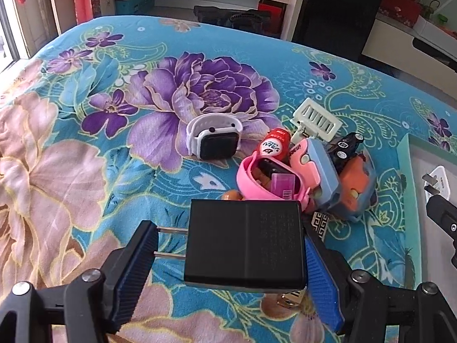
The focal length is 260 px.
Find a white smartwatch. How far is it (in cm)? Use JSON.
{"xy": [212, 134], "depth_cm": 22.9}
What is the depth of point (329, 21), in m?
1.078
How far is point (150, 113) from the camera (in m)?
0.278
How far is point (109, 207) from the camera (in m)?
0.200
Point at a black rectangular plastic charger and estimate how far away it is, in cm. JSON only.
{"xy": [247, 244], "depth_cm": 10.0}
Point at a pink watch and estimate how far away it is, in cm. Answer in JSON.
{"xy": [251, 189], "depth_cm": 18.0}
